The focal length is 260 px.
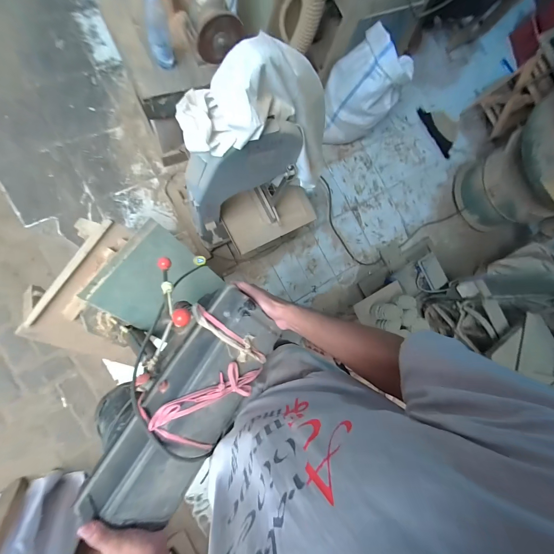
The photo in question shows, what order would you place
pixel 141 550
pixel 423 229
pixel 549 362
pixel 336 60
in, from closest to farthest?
pixel 141 550 → pixel 549 362 → pixel 336 60 → pixel 423 229

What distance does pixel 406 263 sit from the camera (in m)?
1.484

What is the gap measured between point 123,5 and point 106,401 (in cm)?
123.6

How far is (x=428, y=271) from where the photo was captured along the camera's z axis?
133.5 centimetres

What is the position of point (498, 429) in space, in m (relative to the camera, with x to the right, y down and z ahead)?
(0.136, 0.093, 0.157)

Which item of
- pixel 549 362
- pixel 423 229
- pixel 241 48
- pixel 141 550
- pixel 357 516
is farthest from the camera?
pixel 423 229

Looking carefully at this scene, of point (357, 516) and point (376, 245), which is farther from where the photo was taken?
point (376, 245)

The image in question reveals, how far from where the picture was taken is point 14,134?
1178mm

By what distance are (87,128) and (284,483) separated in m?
1.653

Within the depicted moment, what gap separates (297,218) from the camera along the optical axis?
104.0 cm

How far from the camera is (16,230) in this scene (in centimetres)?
119.8

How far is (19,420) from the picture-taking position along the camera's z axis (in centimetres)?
113.6

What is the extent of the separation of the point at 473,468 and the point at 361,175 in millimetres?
1678

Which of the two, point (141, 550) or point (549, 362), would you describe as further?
point (549, 362)

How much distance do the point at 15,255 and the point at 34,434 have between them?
810 mm

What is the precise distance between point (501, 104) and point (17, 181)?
2698mm

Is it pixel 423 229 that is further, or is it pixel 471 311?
pixel 423 229

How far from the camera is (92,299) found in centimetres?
59.5

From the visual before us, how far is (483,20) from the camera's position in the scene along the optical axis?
5.718 ft

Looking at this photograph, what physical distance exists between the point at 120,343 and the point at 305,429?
2.049ft

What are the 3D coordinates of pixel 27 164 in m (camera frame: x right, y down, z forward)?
(-1.138, -0.513, 1.172)

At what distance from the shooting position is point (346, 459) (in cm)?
20.4

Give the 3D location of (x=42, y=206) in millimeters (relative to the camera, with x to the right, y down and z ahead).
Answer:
(-1065, -323, 1167)
